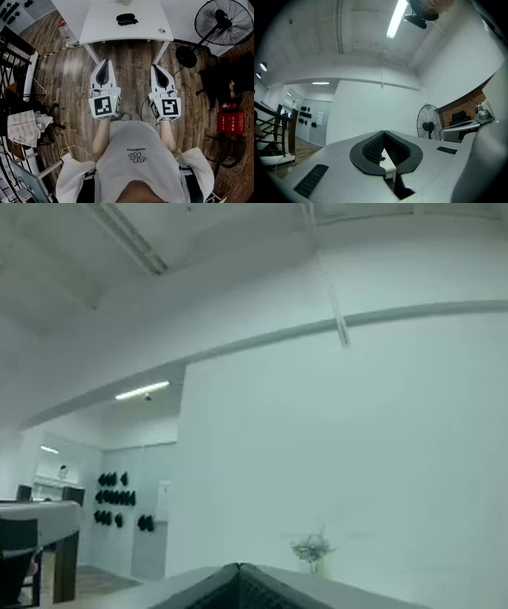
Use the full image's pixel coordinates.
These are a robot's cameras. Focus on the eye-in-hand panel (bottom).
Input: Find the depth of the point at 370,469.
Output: About 103.0 cm from the camera.
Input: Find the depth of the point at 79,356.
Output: About 235.8 cm from the camera.
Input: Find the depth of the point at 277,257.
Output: About 178.2 cm from the camera.
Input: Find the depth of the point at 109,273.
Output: About 232.4 cm from the camera.
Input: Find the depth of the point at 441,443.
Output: About 95.7 cm from the camera.
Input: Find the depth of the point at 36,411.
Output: About 242.4 cm from the camera.
